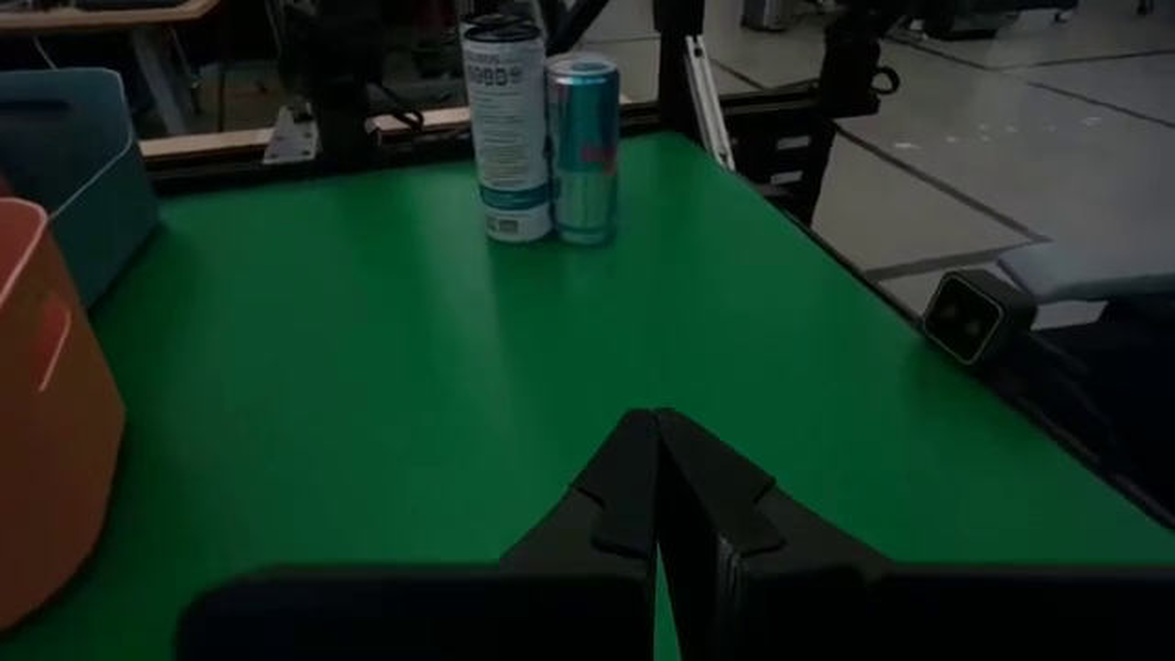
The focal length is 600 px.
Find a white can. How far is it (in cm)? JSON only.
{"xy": [503, 46], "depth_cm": 38.9}
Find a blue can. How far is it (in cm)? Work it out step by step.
Position in the image: (581, 72)
Edges: (582, 52), (588, 242)
Size in pixels = √((588 - 582)² + (242 - 52)²) = 190 px
Physical size ≈ 13.8 cm
Distance = focal length · physical size / size in pixels = 600 · 13.8 / 190 = 43.6 cm
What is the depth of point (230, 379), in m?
0.357
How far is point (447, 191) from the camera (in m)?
0.561
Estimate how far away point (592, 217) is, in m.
0.463
